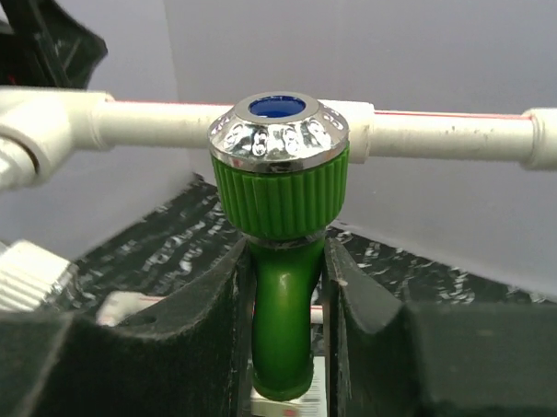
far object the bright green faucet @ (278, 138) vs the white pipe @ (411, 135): the white pipe
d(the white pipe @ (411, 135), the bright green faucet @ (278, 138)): 0.12 m
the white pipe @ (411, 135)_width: 0.02 m
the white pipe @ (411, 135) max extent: 0.08 m
